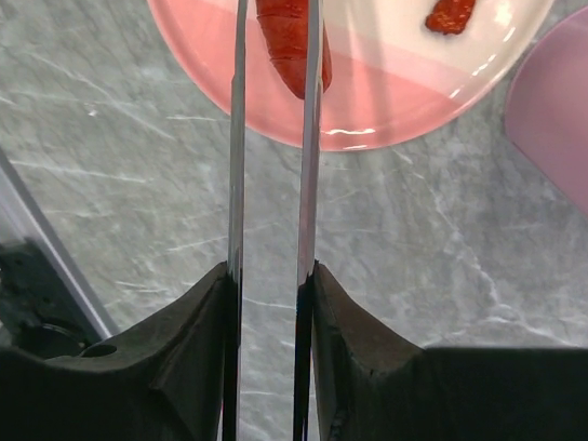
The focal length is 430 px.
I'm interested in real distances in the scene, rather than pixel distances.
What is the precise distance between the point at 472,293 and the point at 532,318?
0.204 feet

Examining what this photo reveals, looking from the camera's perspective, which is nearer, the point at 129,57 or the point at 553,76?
the point at 553,76

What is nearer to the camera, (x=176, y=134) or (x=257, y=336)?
(x=176, y=134)

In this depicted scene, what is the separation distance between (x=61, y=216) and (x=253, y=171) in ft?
0.49

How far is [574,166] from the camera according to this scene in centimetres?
19.7

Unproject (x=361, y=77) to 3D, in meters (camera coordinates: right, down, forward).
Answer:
(0.038, -0.082, 0.242)

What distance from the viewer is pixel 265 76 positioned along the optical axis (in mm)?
243

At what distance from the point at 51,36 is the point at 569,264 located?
38.7cm

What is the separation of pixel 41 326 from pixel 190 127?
222 mm

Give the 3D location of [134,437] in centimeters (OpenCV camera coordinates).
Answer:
(-2.0, 2.7, 5.2)

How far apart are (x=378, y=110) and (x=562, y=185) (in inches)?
4.09

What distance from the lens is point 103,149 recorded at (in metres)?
0.28

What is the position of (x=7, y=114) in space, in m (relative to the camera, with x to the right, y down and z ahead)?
(-0.184, -0.068, 0.266)

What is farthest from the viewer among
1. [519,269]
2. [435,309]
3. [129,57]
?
[435,309]

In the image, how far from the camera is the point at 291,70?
0.662 ft

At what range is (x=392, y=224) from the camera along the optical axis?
30.8cm

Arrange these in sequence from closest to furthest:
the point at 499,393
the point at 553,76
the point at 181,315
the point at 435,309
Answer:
the point at 499,393
the point at 181,315
the point at 553,76
the point at 435,309

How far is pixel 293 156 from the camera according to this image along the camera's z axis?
279 millimetres

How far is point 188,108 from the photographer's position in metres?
0.26

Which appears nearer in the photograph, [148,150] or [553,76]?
[553,76]

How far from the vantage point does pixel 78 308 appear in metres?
0.36

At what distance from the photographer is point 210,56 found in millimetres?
237

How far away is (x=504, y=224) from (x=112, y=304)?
317mm
